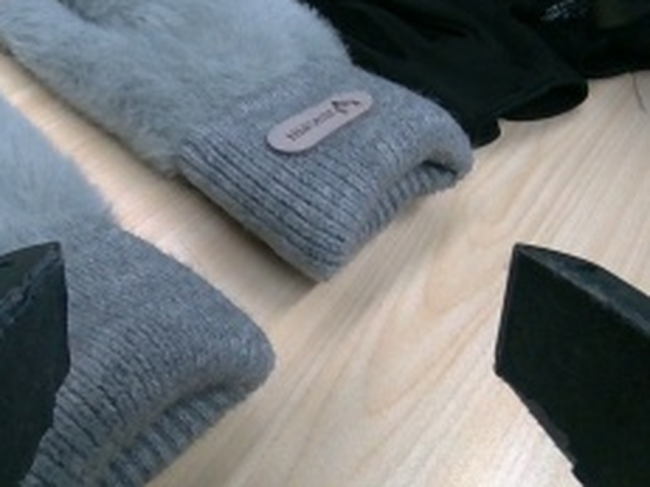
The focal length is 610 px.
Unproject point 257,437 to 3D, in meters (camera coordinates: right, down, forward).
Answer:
(-0.018, 0.049, 0.155)

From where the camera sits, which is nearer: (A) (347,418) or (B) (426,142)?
(A) (347,418)

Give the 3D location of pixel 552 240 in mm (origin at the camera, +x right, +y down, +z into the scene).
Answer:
(80, -1, 234)

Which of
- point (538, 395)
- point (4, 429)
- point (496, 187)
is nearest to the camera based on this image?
point (4, 429)

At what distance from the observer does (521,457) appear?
174mm

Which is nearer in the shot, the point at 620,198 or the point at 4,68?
the point at 4,68

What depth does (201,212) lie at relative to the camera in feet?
0.644

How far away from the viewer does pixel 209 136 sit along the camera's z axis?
0.184 metres

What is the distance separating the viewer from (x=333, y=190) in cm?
17.3

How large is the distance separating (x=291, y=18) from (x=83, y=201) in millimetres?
112

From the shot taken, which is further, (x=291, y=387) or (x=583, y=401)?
(x=291, y=387)

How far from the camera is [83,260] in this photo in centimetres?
14.0

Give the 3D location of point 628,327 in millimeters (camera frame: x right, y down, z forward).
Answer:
(36, 10, 80)

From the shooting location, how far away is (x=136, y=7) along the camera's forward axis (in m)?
0.207

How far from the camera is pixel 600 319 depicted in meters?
0.084

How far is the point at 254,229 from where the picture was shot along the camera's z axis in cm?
18.2

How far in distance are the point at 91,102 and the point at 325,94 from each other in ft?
0.260

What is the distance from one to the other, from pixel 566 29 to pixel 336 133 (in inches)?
7.75

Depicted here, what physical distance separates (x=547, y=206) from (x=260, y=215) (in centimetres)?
12.3

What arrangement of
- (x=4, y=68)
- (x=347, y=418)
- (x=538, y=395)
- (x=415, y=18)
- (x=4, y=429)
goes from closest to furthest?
(x=4, y=429), (x=538, y=395), (x=347, y=418), (x=4, y=68), (x=415, y=18)

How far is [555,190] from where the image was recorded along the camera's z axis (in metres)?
0.254

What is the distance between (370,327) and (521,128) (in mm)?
136

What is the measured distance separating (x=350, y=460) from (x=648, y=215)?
6.66 inches
